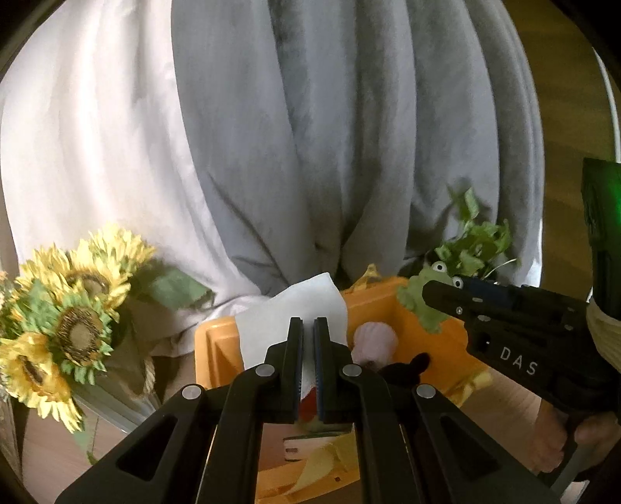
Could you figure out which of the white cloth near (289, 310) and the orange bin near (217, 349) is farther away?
orange bin
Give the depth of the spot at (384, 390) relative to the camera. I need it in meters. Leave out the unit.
0.065
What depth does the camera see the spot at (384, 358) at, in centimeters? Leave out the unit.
27.5
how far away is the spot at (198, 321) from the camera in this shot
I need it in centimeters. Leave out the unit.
37.3
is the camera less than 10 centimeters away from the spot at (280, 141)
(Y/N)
N
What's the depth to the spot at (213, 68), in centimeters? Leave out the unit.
21.0
